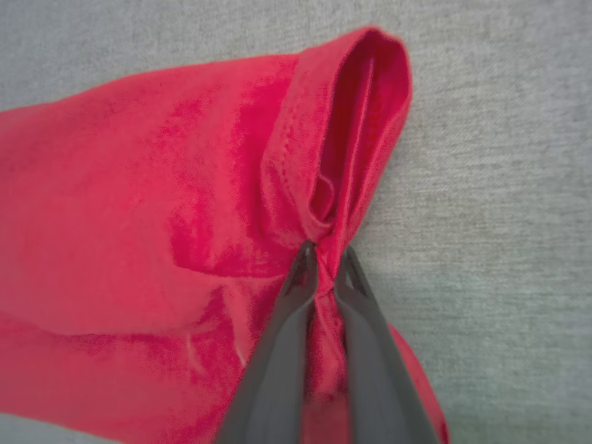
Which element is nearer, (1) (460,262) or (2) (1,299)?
(1) (460,262)

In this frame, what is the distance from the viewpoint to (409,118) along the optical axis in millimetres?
90

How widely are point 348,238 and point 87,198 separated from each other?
0.108 metres

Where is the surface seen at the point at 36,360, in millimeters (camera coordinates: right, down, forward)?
(-114, 61, 135)

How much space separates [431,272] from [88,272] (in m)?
0.127

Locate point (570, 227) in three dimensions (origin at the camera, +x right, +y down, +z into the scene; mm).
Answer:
(74, 1, 76)

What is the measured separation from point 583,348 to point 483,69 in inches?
3.22

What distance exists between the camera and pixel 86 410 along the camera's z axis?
0.126 meters

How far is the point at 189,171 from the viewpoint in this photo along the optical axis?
0.364 feet

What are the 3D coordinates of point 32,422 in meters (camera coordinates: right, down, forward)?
(-0.124, 0.095, 0.143)

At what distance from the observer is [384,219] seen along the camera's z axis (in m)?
0.091

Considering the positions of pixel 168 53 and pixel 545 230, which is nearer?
pixel 545 230

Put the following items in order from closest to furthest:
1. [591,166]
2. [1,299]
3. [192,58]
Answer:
[591,166] < [192,58] < [1,299]

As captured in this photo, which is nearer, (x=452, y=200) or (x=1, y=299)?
(x=452, y=200)

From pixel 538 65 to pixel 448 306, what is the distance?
73mm

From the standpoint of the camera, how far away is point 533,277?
78mm

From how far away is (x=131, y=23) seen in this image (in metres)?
0.126

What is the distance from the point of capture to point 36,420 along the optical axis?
0.447ft

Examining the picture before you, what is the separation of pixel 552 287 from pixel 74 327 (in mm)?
169

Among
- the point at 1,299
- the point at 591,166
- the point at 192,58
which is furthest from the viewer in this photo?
the point at 1,299

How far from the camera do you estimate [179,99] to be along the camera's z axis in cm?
11.3
